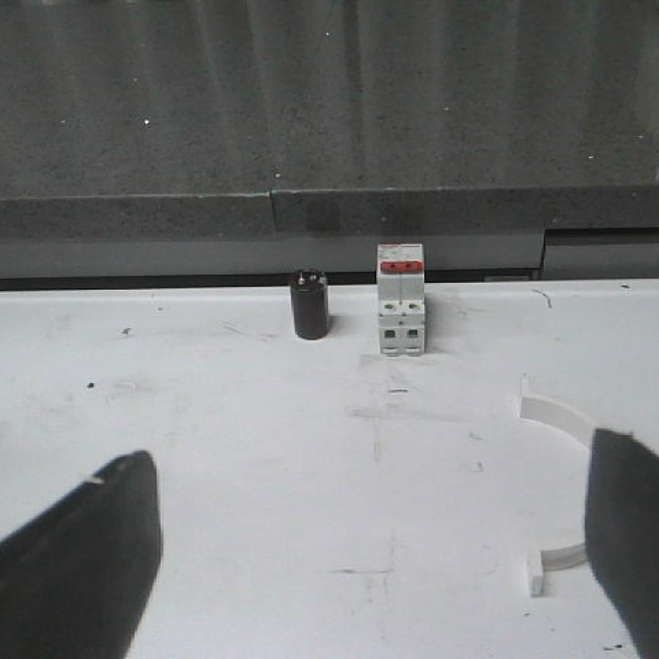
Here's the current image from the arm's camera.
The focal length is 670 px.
Is my end effector aligned on the breaker inside 3 cm? (yes/no) No.
Forward gap along the approach axis between gripper tips and the breaker? Use centimeters. Roughly is fine. Reply in plain English. The forward distance from the fingertips along the tool axis to the breaker is 37 cm.
